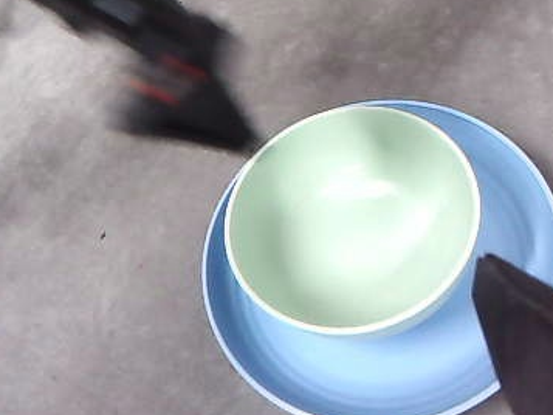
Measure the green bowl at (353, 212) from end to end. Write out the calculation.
Actual span ~ 13.2 cm
Edges: (226, 219), (479, 219)
Span in pixels = 479 - 226 = 253 px
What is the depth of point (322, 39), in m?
0.531
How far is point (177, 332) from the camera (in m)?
0.427
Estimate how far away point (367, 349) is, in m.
0.376
